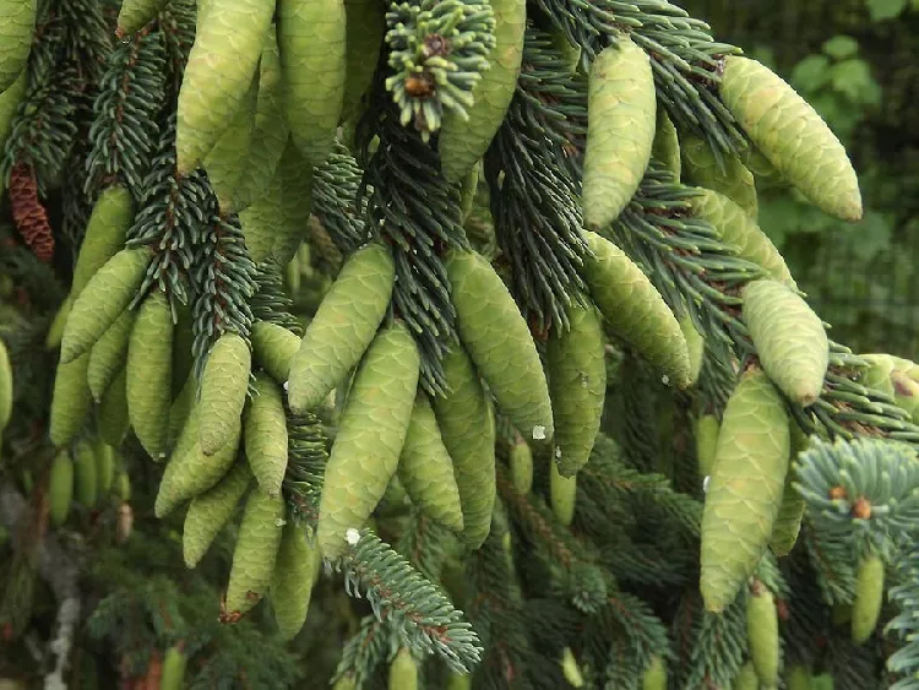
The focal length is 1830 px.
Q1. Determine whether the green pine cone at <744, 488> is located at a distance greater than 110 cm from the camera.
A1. no

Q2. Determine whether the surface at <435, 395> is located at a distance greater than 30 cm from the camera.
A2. yes

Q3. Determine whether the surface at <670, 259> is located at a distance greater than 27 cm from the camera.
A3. yes

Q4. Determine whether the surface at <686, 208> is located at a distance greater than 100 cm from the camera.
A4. no

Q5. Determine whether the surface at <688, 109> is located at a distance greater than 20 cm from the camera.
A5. yes

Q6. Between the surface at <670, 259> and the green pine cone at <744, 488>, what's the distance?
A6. 8.9 cm

